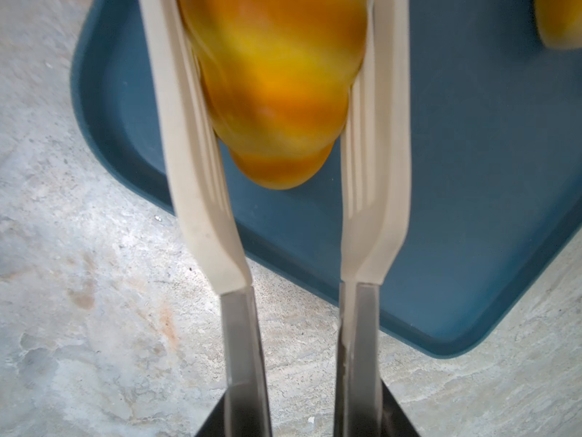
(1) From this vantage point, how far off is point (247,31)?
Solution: 6.7 centimetres
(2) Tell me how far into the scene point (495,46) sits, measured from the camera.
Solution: 12.6 centimetres
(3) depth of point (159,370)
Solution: 14.6 centimetres
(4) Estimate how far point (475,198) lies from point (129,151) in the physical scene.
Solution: 18.9 centimetres
